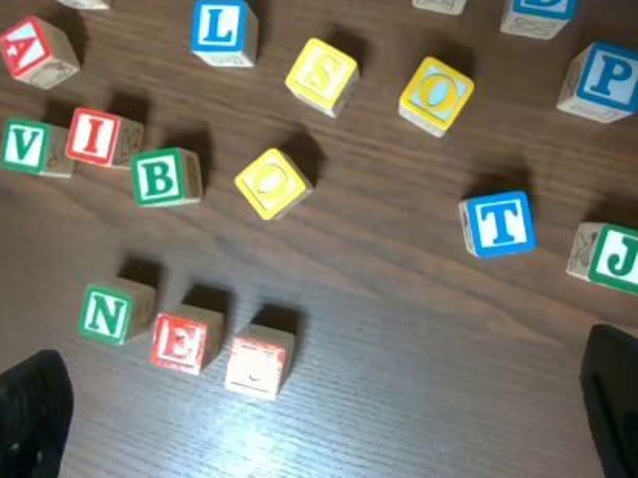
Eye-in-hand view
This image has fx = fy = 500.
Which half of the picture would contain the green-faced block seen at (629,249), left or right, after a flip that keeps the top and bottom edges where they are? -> left
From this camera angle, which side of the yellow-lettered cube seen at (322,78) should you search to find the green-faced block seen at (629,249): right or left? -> right
